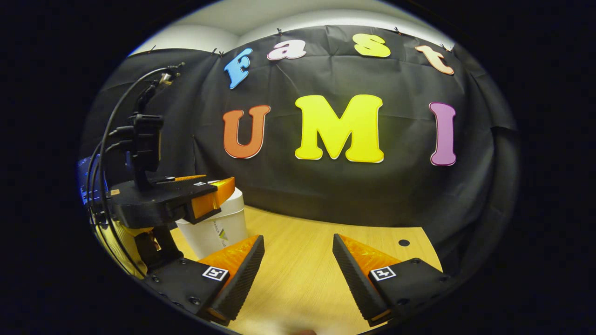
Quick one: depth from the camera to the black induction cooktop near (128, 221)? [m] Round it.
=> I'd need a view that shows the black induction cooktop, and this one doesn't.
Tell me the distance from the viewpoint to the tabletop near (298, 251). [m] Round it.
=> 0.46 meters
